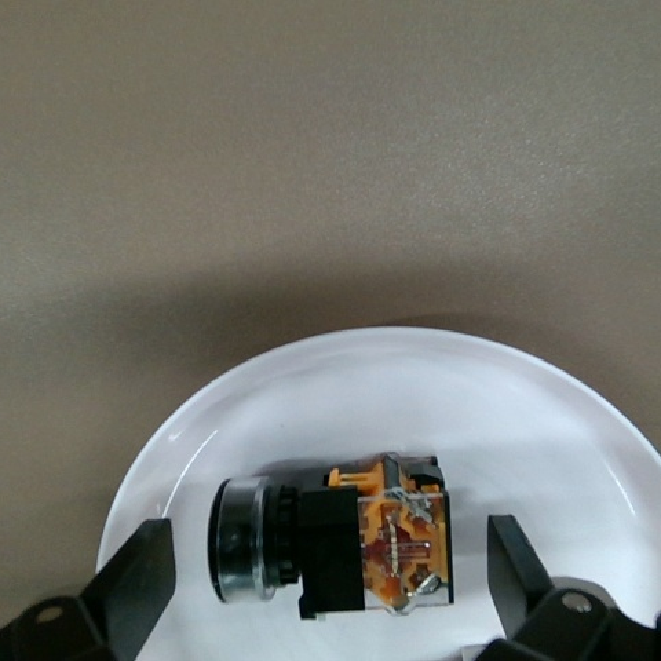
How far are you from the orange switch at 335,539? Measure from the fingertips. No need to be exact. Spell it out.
Two centimetres
